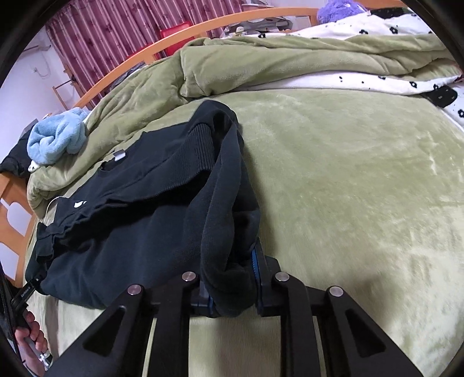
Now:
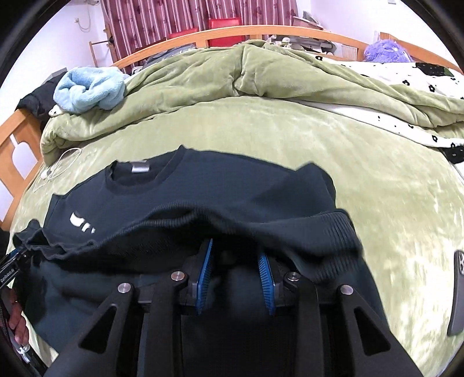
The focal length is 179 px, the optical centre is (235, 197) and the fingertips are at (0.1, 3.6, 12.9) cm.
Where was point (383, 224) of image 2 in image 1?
[357, 216]
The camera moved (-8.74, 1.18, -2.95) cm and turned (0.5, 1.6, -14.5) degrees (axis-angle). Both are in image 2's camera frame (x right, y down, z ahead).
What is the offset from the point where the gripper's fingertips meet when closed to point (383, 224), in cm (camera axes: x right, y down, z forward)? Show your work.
Match in image 1: (357, 216)
Lens distortion: too large to triangulate
Estimated depth ≈ 16.8 cm
Right of the camera ≈ 18.9 cm
Down from the camera ≈ 3.4 cm
Offset = (right, down, depth) - fingertips = (18.9, 3.4, 16.8) - (0.1, 3.6, 12.9) = (18.8, -0.2, 3.9) cm
Is that point where the fingertips would close? no
